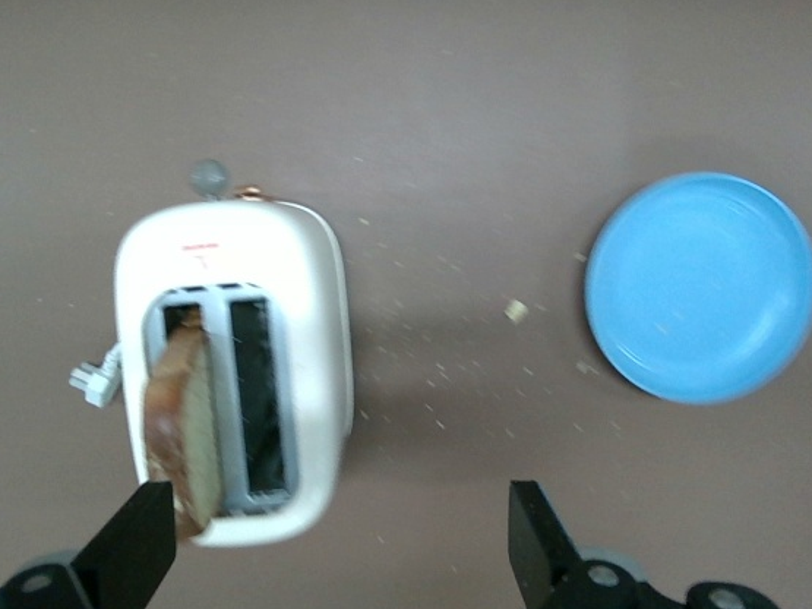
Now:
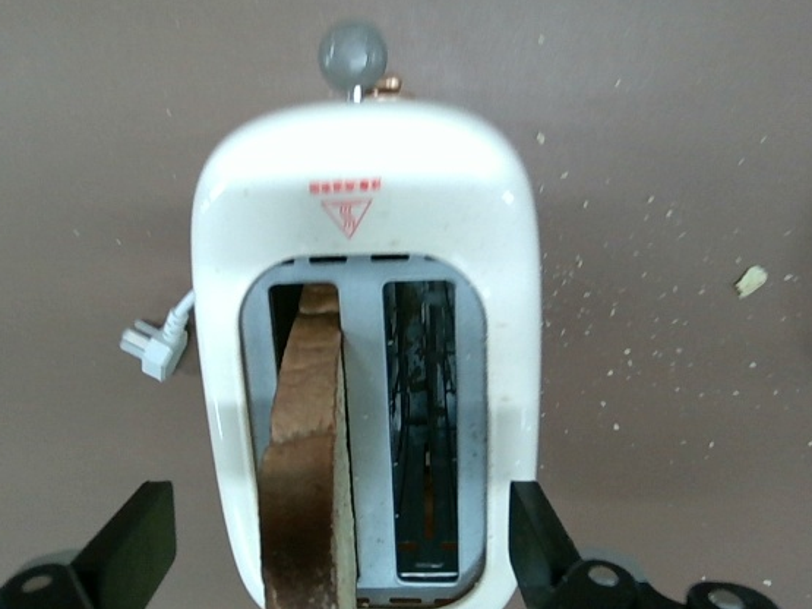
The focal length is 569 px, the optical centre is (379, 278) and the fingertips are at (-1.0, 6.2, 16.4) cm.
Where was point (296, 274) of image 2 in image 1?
[176, 299]
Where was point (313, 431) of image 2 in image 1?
[177, 371]
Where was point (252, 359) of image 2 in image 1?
[152, 352]
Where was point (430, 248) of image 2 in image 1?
[252, 279]
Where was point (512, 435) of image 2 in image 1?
[309, 390]
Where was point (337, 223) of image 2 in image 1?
[198, 267]
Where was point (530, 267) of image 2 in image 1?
[313, 288]
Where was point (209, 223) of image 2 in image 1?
[125, 271]
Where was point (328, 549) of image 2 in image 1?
[177, 419]
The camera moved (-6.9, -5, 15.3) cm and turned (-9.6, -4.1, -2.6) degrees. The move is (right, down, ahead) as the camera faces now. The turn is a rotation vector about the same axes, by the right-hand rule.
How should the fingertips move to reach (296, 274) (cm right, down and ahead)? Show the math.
Match in image 1: (176, 299)
Lens distortion: small
Corrected for the turn = (176, 299) rotated by (9.6, 4.1, 2.6) degrees = (221, 196)
Parallax in y = 196 − 274 = -78 px
Pixels from centre = 196 − 278 = -82 px
Depth = (focal length × move down − pixels from centre × move ahead) / parallax = (569 × (-5) − (-82) × 15.3) / (-78) = (-2845 − (-1254.6)) / (-78) = -1590.4 / (-78) = 20.4 cm
Right of the camera = (x − centre x) × depth / focal length = (296 − 379) × 20.4 / 569 = -3.0 cm
Down from the camera = (y − centre y) × depth / focal length = (274 − 278) × 20.4 / 569 = -0.1 cm
Offset = (right, down, depth) − fingertips = (-3.0, -0.1, 20.4) − (-1.0, 6.2, 16.4) = (-2.0, -6.3, 4.0) cm
Between the fingers? no
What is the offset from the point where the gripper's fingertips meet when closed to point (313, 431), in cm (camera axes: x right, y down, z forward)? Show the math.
Match in image 1: (177, 371)
Lens distortion: small
Corrected for the turn = (177, 371) rotated by (9.6, 4.1, 2.6) degrees = (222, 266)
Parallax in y = 266 − 431 = -165 px
Pixels from centre = 266 − 278 = -12 px
Depth = (focal length × move down − pixels from centre × move ahead) / parallax = (569 × (-5) − (-12) × 15.3) / (-165) = (-2845 − (-183.6)) / (-165) = -2661.4 / (-165) = 16.1 cm
Right of the camera = (x − centre x) × depth / focal length = (313 − 379) × 16.1 / 569 = -1.9 cm
Down from the camera = (y − centre y) × depth / focal length = (431 − 278) × 16.1 / 569 = 4.3 cm
Offset = (right, down, depth) − fingertips = (-1.9, 4.3, 16.1) − (-1.0, 6.2, 16.4) = (-0.9, -1.9, -0.3) cm
Between the fingers? no
